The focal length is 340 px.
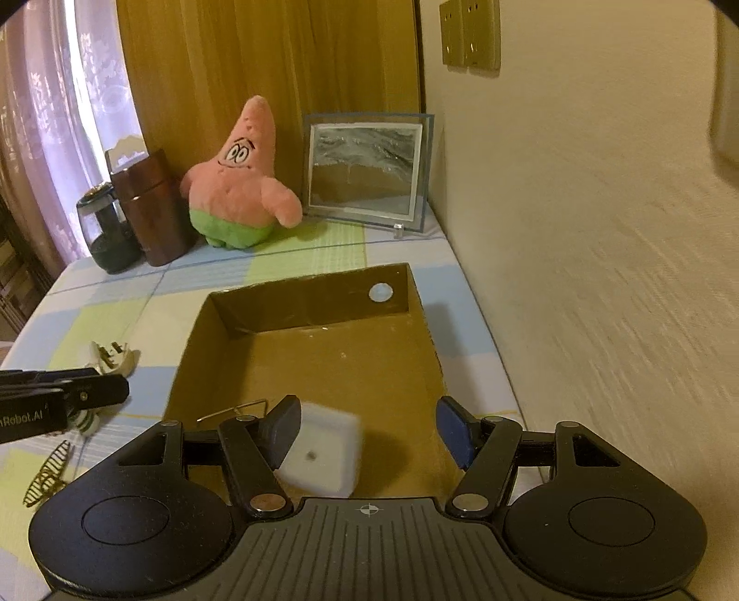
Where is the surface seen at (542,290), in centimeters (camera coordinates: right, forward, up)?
(12.9, 23.0, 2.2)

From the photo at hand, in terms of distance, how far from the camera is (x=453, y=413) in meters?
0.11

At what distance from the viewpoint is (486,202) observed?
1.066 ft

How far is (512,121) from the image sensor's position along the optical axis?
0.22 metres

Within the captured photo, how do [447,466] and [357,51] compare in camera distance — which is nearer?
[447,466]

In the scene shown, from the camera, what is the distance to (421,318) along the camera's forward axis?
29.2 cm

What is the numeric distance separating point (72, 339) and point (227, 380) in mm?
358

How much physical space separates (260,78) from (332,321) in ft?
1.40

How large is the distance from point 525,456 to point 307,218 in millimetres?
555

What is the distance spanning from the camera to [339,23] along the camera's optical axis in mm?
393

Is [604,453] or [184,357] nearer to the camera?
[604,453]

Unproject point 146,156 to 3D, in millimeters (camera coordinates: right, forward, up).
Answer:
(-377, 451, 279)

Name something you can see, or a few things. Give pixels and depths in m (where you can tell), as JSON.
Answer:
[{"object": "wall", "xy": [577, 277], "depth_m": 0.181}, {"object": "gold clip", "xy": [46, 476]}, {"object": "thin wire clip", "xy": [235, 408]}, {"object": "open cardboard box", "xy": [314, 309], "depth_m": 0.367}, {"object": "white cube-shaped container", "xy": [323, 455], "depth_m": 0.231}]

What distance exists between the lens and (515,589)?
35 millimetres

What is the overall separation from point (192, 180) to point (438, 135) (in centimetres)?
40.7

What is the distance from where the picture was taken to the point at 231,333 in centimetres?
37.1

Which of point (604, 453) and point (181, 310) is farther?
point (181, 310)

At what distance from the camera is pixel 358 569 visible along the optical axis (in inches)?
1.65
